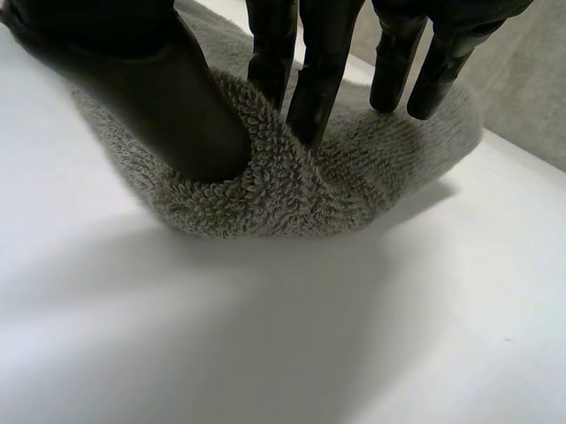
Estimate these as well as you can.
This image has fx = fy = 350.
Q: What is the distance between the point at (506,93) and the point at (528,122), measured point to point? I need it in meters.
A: 0.061
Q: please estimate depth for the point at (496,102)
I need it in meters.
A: 0.586
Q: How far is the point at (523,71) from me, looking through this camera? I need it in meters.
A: 0.553
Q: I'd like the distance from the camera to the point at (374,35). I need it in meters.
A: 0.736
